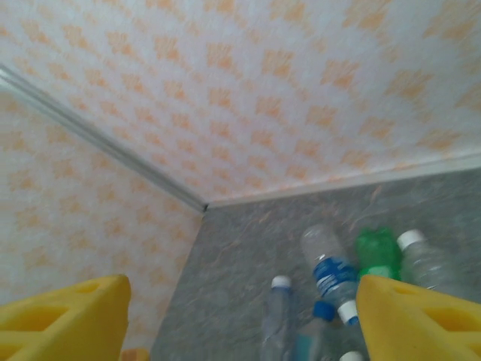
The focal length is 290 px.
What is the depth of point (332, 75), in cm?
43.3
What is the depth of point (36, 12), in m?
0.51
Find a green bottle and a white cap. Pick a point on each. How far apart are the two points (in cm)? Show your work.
Green bottle: pixel (378, 250), depth ~ 42.1 cm
White cap: pixel (413, 236), depth ~ 40.5 cm
Offset in the image plane ~ 4.8 cm
Depth offset = 42.1 - 40.5 = 1.6 cm
Straight-line distance = sqrt(offset in the image plane**2 + depth offset**2) = sqrt(4.8**2 + 1.6**2) = 5.1 cm
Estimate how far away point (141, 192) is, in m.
0.88
